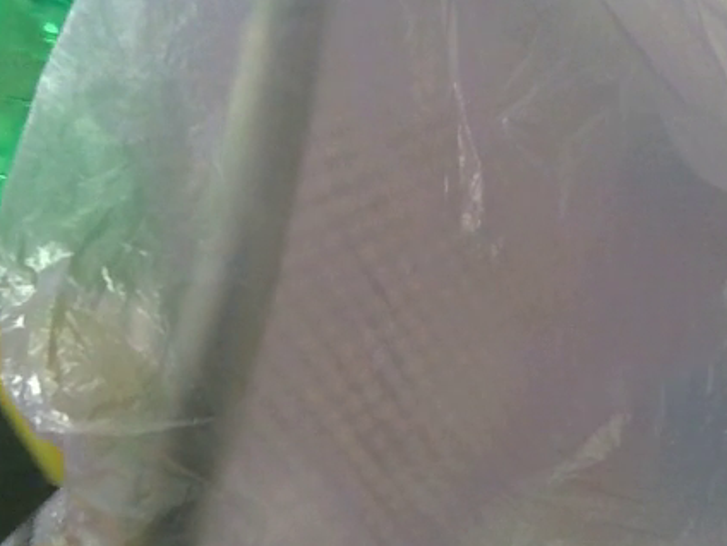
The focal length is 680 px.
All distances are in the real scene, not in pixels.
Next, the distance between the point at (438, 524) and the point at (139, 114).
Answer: Roughly 5cm.
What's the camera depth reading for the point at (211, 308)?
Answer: It's about 7cm away.
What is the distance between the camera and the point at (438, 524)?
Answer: Close to 7cm.
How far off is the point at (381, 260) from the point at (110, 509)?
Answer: approx 4cm
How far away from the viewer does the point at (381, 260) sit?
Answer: About 7cm.
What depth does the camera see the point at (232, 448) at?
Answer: It's roughly 7cm from the lens.
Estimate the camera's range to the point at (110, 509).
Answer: Looks like 7cm.
